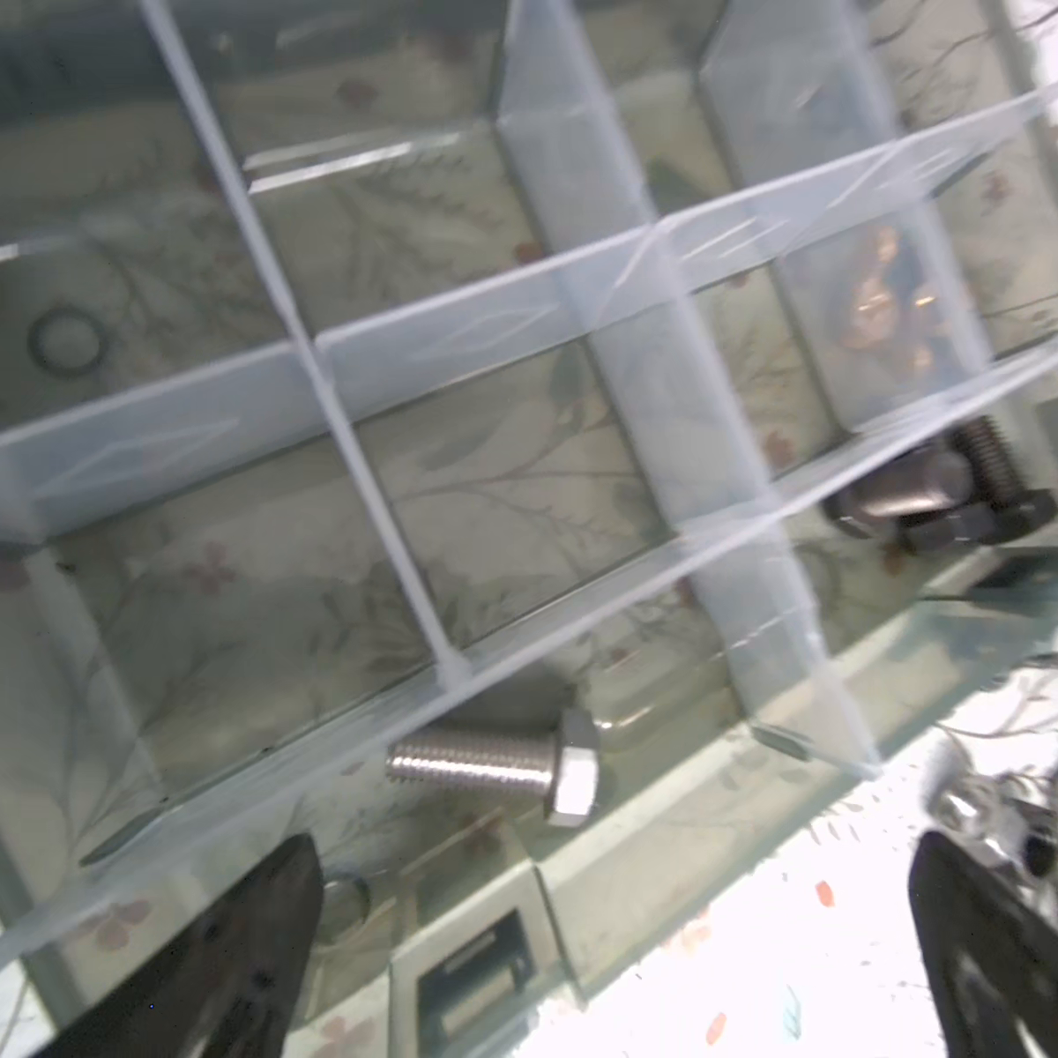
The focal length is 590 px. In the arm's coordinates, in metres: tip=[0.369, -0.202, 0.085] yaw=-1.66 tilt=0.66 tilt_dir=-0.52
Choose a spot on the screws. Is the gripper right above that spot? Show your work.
Screws: at (501, 764)
Where the gripper would land: (551, 781)
Error right in the picture ≈ -0.011 m
Error up in the picture ≈ 0.003 m
Picture right, in the arm's axes = (cos(yaw), sin(yaw)) = (cos(-1.66), sin(-1.66)) = (-0.089, -0.996)
Picture up, in the arm's axes = (-sin(yaw), cos(yaw)) = (0.996, -0.089)
Move = error right · picture right + error up · picture up = -0.011 · (-0.089, -0.996) + 0.003 · (0.996, -0.089) = (0.004, 0.011) m
Goal = tip + move = (0.369, -0.202) + (0.004, 0.011) = (0.373, -0.191) m
Length of the move = √(0.004² + 0.011²) = 0.012 m
Lined up (within 0.02 m)? 0.012 < 0.02, so yes
